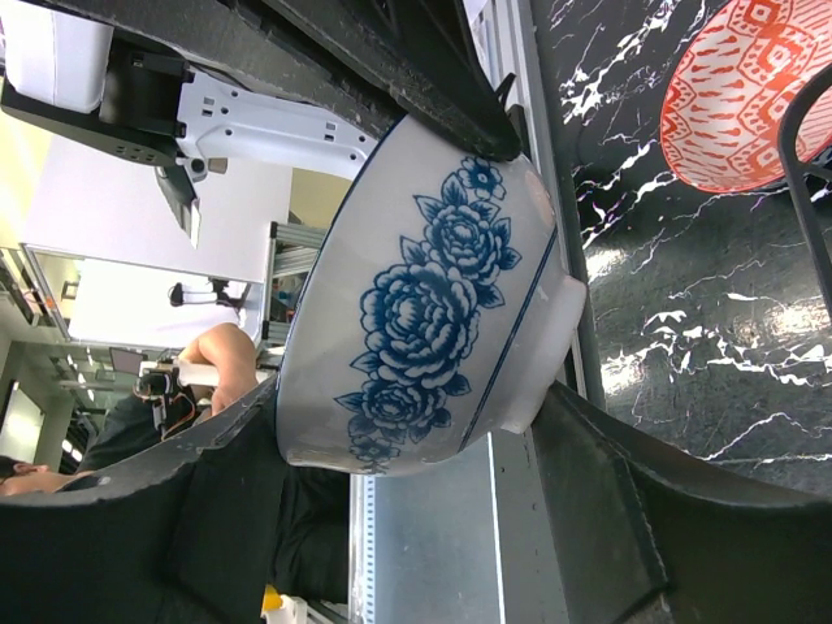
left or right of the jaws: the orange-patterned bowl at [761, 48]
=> Right, no doubt.
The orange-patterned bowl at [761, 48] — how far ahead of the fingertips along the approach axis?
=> I'd say 0.237 m.
